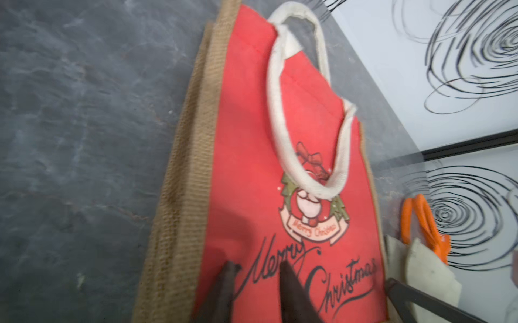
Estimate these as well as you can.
Along the gripper's pointing direction, would the bag @ <268, 177> lie beyond a 0.02 metres advance? (Y/N)
Y.
Are my fingertips within 0.07 metres of the white handle @ <338, 182>? (Y/N)
N.
In tool terms, how much left/right and up/down until the tool tip points at the bag @ <268, 177>?
0.009 metres to the right / 0.016 metres up.
